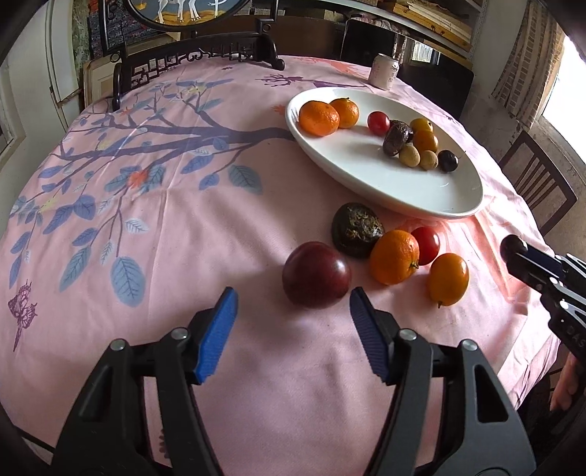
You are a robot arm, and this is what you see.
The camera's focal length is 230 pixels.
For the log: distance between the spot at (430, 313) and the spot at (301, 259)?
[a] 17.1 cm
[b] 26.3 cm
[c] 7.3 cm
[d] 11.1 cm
d
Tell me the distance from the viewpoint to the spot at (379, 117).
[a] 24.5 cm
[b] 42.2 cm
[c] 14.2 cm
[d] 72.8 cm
a
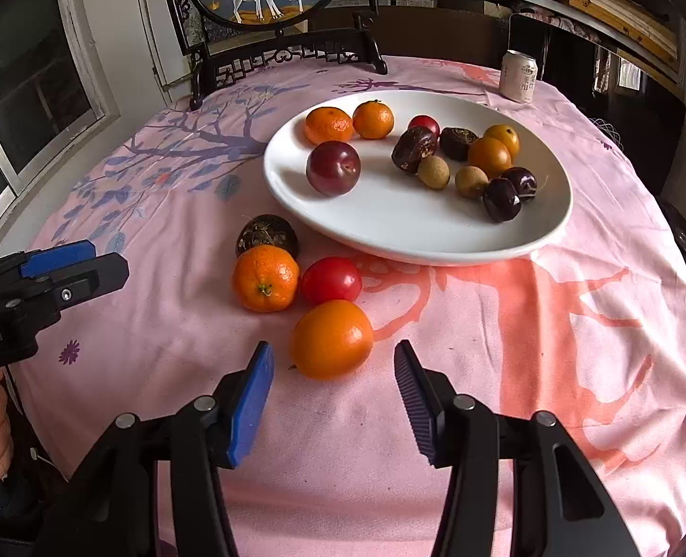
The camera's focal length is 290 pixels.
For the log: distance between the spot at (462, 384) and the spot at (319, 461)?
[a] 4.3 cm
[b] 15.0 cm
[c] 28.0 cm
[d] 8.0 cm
d
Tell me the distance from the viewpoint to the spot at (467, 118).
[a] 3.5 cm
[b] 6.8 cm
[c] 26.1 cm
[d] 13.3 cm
c
